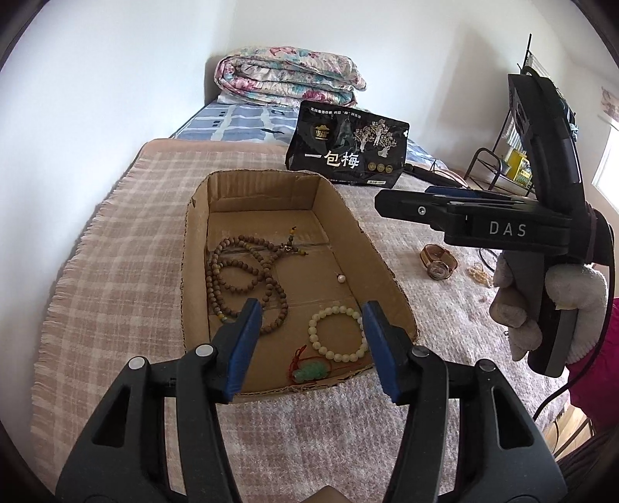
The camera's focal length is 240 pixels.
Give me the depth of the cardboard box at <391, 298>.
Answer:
20.3 cm
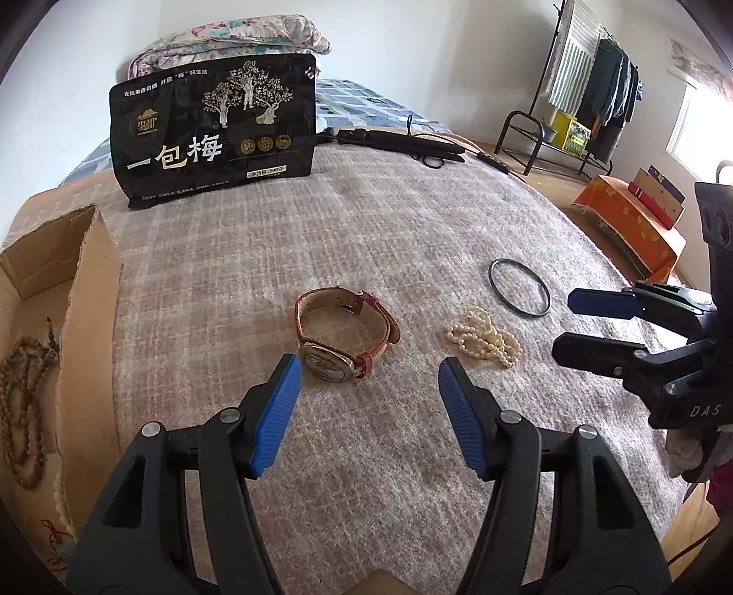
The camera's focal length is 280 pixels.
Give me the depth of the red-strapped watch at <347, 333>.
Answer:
17.6 cm
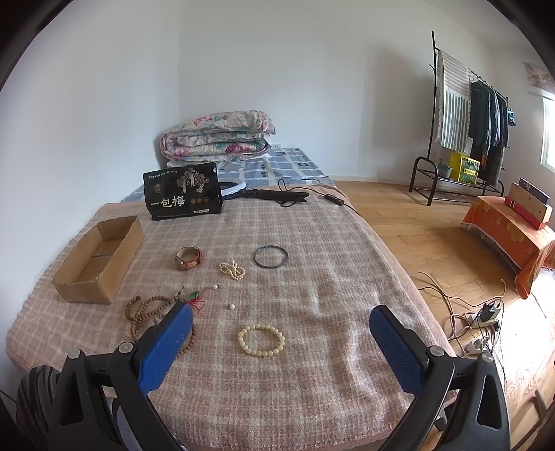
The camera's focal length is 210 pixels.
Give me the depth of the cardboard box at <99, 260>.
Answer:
39.8 cm
